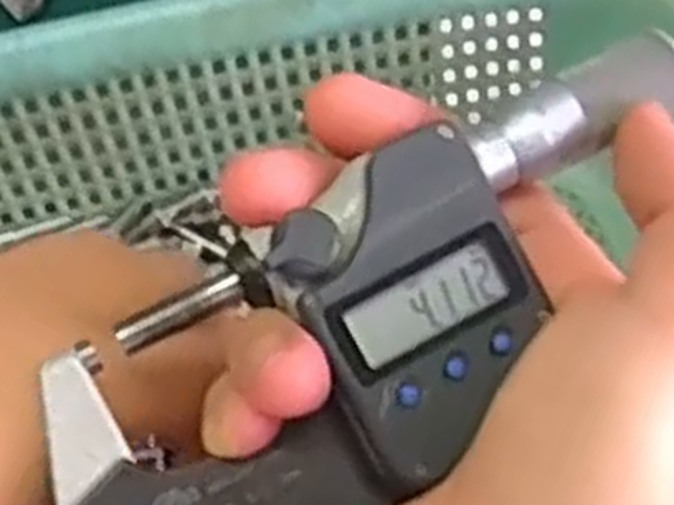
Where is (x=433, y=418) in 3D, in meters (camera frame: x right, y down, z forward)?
(0.017, 0.029, 0.212)

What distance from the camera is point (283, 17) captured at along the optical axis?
321 millimetres

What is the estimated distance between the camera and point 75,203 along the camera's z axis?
1.163ft

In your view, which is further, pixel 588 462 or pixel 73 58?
pixel 73 58

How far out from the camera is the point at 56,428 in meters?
0.213

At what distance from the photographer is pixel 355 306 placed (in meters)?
0.215

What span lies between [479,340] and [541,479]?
0.035 metres

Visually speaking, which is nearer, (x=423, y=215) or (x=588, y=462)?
(x=588, y=462)

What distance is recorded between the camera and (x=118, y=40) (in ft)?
1.049

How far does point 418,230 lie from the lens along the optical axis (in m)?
0.216

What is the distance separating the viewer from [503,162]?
0.231 meters

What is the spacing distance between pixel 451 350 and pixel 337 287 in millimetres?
23

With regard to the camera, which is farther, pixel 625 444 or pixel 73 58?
pixel 73 58

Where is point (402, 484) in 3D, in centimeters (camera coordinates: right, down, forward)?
(1.1, 4.0, 21.2)

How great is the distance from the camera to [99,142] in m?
0.341

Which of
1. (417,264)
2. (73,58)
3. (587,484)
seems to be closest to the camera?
(587,484)

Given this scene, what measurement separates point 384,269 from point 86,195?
16.1 cm

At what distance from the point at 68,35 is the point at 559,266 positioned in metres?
0.152

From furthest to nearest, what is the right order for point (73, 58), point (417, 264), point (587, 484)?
point (73, 58) → point (417, 264) → point (587, 484)

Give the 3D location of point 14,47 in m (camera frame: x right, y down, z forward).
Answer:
(-0.082, -0.053, 0.321)

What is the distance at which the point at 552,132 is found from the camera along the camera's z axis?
23.0 centimetres

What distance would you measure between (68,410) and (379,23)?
0.152m

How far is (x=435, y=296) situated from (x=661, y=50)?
7.0 centimetres
